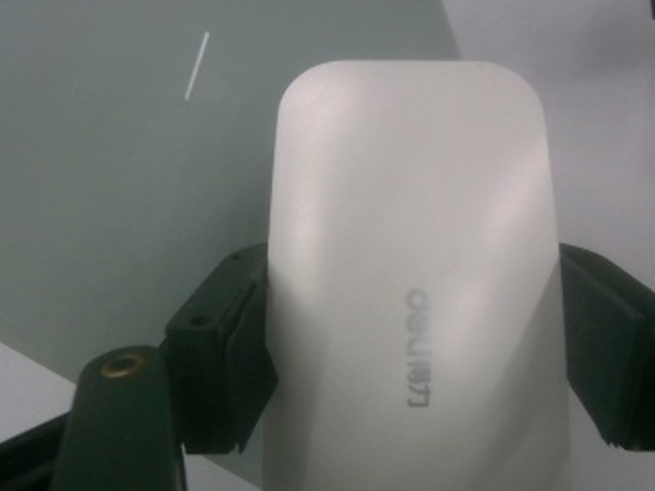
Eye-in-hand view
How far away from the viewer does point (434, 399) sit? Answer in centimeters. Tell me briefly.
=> From the viewpoint of this photo, point (434, 399) is 7.5 cm away.
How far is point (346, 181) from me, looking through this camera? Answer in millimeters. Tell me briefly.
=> The camera sees point (346, 181) at a depth of 86 mm.
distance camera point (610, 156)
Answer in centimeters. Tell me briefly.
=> The distance from the camera to point (610, 156) is 24.0 cm.
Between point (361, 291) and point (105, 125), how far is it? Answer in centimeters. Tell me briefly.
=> The estimated distance from point (361, 291) to point (105, 125) is 7.9 cm.
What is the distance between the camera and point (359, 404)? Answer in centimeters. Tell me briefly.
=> The depth of point (359, 404) is 7.6 cm.
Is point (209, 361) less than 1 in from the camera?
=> no
